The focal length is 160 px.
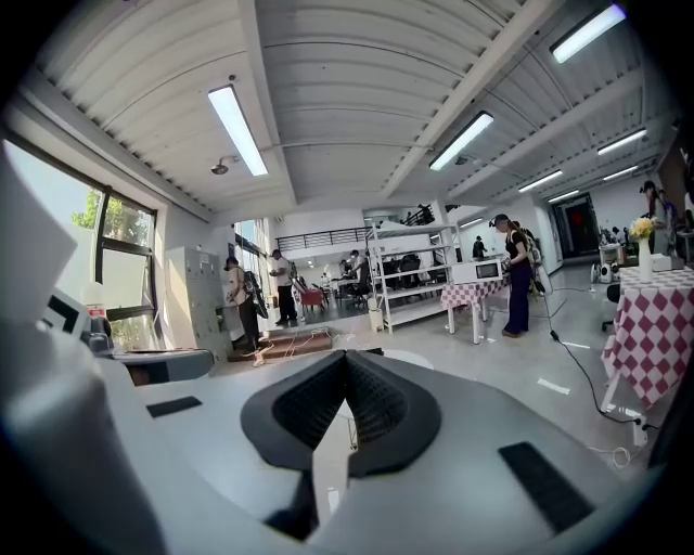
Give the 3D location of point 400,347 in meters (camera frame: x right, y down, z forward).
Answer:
(0.727, 0.998, 2.127)

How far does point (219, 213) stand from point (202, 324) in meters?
2.311

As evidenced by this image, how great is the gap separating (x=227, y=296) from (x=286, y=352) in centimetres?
143.2

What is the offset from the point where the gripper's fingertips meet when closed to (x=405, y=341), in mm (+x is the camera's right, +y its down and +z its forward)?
(846, 930, 2166)

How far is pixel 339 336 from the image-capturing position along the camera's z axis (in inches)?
114.88

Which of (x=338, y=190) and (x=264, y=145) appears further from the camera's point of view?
(x=338, y=190)

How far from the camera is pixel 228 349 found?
226.8cm

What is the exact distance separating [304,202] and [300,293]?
2163 mm

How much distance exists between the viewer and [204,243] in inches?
102.24

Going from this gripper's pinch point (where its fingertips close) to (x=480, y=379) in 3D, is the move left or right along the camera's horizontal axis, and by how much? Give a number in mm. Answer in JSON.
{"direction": "right", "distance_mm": 1203}

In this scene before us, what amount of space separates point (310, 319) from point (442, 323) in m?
2.660

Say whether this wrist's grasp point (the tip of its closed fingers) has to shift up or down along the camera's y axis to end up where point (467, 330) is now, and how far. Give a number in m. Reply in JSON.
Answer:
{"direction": "down", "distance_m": 0.769}

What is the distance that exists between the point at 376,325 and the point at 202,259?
123.03 inches

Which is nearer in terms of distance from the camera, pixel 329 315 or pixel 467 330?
pixel 467 330

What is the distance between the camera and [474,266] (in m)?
1.704

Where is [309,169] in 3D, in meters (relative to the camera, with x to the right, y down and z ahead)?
(-0.609, -1.669, 2.278)

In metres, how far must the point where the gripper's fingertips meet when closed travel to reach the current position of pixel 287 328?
3.249

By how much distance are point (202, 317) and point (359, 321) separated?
266.3 cm

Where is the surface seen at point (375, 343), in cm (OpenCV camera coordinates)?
(42.1, 103.9, 241.4)

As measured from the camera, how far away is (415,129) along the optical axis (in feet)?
5.400

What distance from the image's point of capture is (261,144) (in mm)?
1499

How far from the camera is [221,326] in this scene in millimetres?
2261

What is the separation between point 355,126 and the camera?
5.138 feet

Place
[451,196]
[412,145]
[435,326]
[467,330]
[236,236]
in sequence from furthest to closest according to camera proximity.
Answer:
1. [236,236]
2. [451,196]
3. [435,326]
4. [467,330]
5. [412,145]

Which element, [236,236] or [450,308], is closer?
[450,308]

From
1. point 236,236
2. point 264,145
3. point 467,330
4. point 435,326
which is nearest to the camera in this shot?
point 264,145

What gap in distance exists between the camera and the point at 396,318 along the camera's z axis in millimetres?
2912
